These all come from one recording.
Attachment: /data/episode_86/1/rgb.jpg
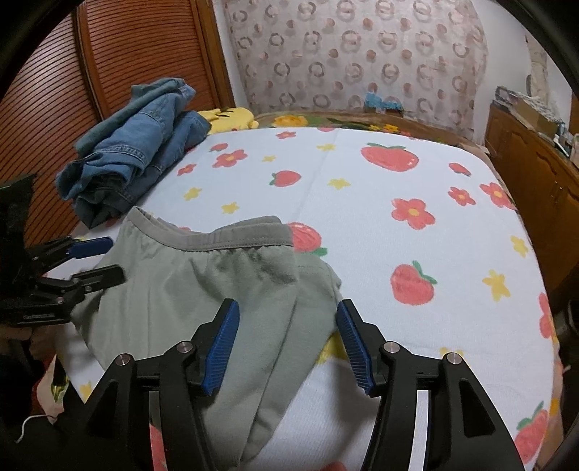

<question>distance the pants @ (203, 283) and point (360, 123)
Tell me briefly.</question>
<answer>Measured in 3D, the distance from the pants @ (203, 283) to point (360, 123) is 122.2cm.</answer>
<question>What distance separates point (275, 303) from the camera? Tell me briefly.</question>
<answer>From where the picture was taken, point (275, 303) is about 12.2cm away.</answer>
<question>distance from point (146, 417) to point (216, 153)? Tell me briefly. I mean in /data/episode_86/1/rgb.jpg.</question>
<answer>The real-world distance between point (146, 417) and point (216, 153) is approximately 33.8cm.</answer>
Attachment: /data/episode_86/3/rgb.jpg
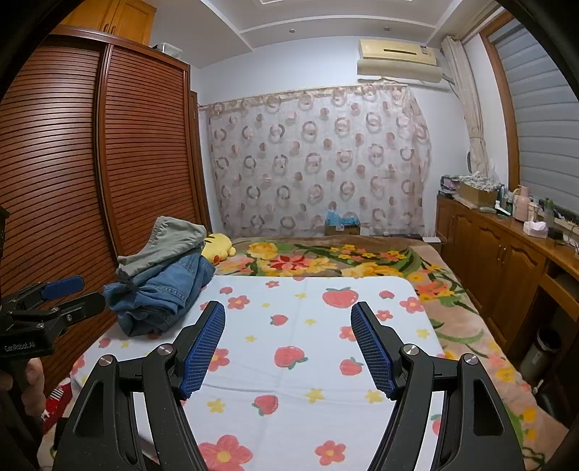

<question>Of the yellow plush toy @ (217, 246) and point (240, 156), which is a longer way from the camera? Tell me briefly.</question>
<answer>Of the two, the yellow plush toy @ (217, 246) and point (240, 156), the farther is point (240, 156).</answer>
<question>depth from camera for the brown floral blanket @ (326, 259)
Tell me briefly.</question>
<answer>The brown floral blanket @ (326, 259) sits 127.7cm from the camera.</answer>
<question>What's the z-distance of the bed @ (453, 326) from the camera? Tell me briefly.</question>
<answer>Measured from the camera, the bed @ (453, 326) is 59.5cm away.</answer>
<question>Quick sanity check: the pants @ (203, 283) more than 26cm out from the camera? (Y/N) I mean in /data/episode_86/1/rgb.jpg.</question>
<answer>N.</answer>
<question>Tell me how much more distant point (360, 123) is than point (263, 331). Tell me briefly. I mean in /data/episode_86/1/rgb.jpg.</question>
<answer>Behind point (263, 331), at a greater camera distance, sits point (360, 123), by 94.1cm.</answer>
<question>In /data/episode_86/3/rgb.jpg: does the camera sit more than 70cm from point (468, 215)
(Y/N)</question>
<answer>Y.</answer>
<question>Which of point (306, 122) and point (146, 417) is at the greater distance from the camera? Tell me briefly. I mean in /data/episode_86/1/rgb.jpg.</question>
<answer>Between point (306, 122) and point (146, 417), the one lying at greater depth is point (306, 122).</answer>
